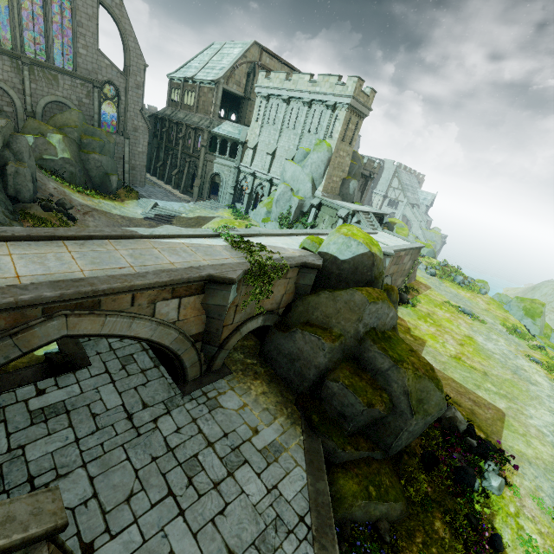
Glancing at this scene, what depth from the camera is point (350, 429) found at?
10.5 meters

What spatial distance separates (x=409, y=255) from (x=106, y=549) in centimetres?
2584

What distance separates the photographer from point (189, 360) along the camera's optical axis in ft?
33.9

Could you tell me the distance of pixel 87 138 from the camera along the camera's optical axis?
95.2 feet

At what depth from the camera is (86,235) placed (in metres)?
9.19

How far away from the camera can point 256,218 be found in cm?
3353

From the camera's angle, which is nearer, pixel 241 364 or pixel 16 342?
pixel 16 342

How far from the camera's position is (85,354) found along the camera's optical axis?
433 inches

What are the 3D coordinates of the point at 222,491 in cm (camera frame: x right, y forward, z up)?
(-160, 806, -624)

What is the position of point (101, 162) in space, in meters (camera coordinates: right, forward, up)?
(-18.85, 29.78, 12.33)

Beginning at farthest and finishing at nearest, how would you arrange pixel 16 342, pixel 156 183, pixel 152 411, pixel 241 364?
pixel 156 183 > pixel 241 364 > pixel 152 411 > pixel 16 342

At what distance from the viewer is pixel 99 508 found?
275 inches

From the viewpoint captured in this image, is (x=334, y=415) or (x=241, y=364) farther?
(x=241, y=364)

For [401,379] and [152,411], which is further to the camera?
[401,379]

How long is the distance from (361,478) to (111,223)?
2814 centimetres

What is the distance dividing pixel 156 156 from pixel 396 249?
40.4 m

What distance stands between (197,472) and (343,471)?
5103 millimetres

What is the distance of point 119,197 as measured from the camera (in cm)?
3158

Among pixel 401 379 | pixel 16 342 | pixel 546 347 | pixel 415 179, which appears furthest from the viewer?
pixel 415 179

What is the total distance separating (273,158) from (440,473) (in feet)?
104

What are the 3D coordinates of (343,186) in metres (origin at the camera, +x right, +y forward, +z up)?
(7.45, 31.17, 10.18)

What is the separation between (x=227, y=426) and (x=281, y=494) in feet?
9.05

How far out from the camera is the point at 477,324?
25.3 m
